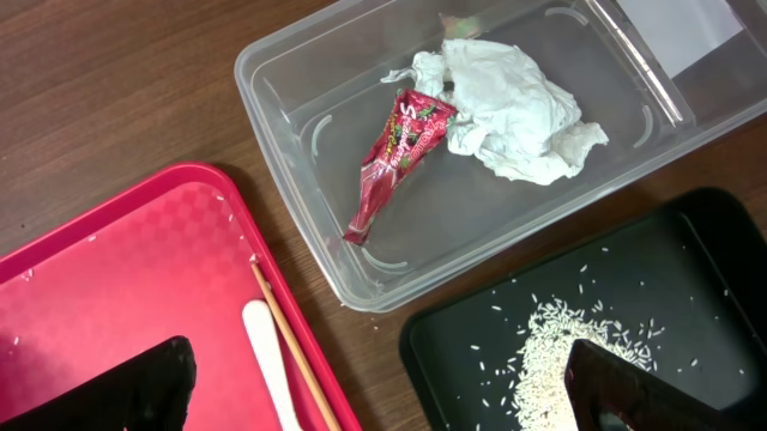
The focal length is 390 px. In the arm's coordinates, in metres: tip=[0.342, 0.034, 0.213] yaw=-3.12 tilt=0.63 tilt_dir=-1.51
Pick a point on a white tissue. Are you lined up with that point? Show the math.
White tissue: at (518, 127)
Where the gripper would land if lowered straight down: (388, 313)
Error right in the picture ~ 0.092 m
Error up in the picture ~ 0.132 m
Picture right, in the arm's axes = (cos(yaw), sin(yaw)) = (cos(-3.12), sin(-3.12)) = (-1.000, -0.022)
Picture up, in the arm's axes = (-sin(yaw), cos(yaw)) = (0.022, -1.000)
Move = error right * picture right + error up * picture up = 0.092 * (-1.000, -0.022) + 0.132 * (0.022, -1.000) = (-0.089, -0.134) m
Target = tip + move = (0.342, 0.034) + (-0.089, -0.134) = (0.253, -0.100) m
Distance to move = sqrt((-0.089)**2 + (-0.134)**2) = 0.161 m
Lined up (within 0.02 m)? 0.161 >= 0.02, so no
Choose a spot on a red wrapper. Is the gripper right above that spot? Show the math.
Red wrapper: at (414, 133)
Where the gripper would land if lowered straight down: (388, 313)
Error right in the picture ~ 0.020 m
Error up in the picture ~ 0.145 m
Picture right, in the arm's axes = (cos(yaw), sin(yaw)) = (cos(-3.12), sin(-3.12)) = (-1.000, -0.022)
Picture up, in the arm's axes = (-sin(yaw), cos(yaw)) = (0.022, -1.000)
Move = error right * picture right + error up * picture up = 0.020 * (-1.000, -0.022) + 0.145 * (0.022, -1.000) = (-0.017, -0.145) m
Target = tip + move = (0.342, 0.034) + (-0.017, -0.145) = (0.325, -0.111) m
Distance to move = sqrt((-0.017)**2 + (-0.145)**2) = 0.146 m
Lined up (within 0.02 m)? 0.146 >= 0.02, so no
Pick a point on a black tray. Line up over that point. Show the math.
Black tray: at (686, 255)
Where the gripper would land if lowered straight down: (388, 313)
Error right in the picture ~ 0.240 m
Error up in the picture ~ 0.048 m
Picture right, in the arm's axes = (cos(yaw), sin(yaw)) = (cos(-3.12), sin(-3.12)) = (-1.000, -0.022)
Picture up, in the arm's axes = (-sin(yaw), cos(yaw)) = (0.022, -1.000)
Move = error right * picture right + error up * picture up = 0.240 * (-1.000, -0.022) + 0.048 * (0.022, -1.000) = (-0.239, -0.053) m
Target = tip + move = (0.342, 0.034) + (-0.239, -0.053) = (0.103, -0.019) m
Distance to move = sqrt((-0.239)**2 + (-0.053)**2) = 0.245 m
Lined up before the move (within 0.02 m)? 0.245 >= 0.02, so no
